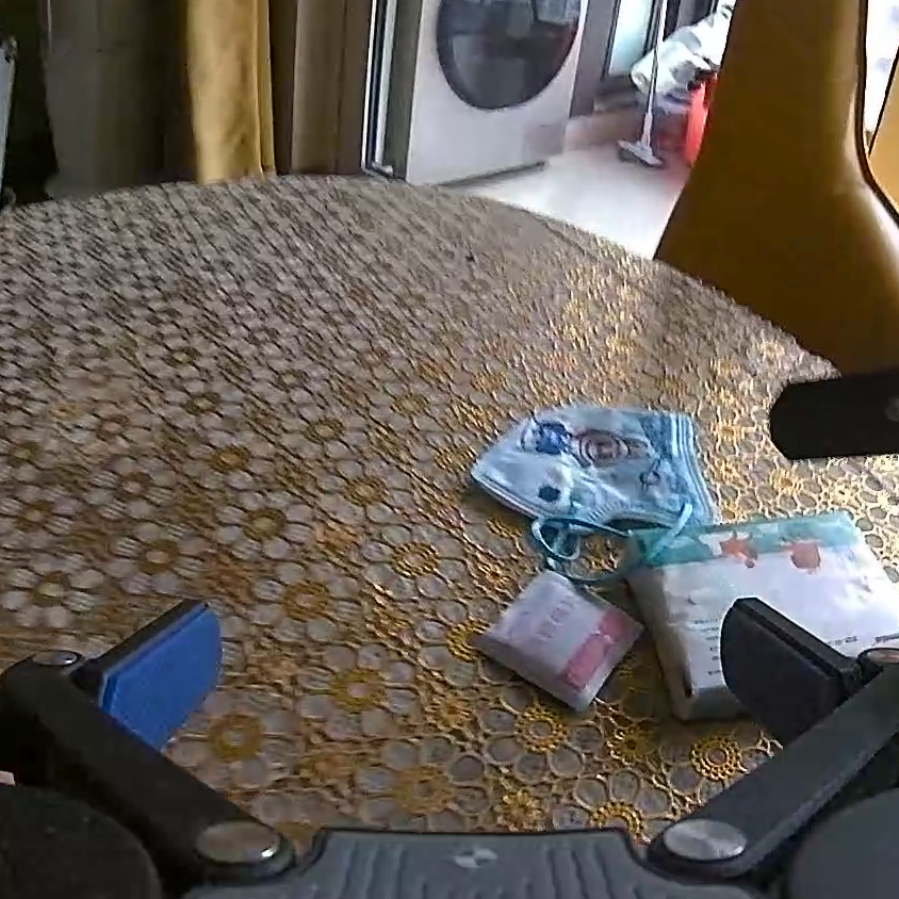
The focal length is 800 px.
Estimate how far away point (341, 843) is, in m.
0.060
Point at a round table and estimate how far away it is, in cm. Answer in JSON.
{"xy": [140, 369], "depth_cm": 40.7}
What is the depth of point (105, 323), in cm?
43.7
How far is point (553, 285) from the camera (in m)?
0.527
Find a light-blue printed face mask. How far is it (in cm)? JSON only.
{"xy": [592, 470], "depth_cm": 37.8}
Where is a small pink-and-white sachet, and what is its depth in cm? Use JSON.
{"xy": [558, 646], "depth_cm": 29.2}
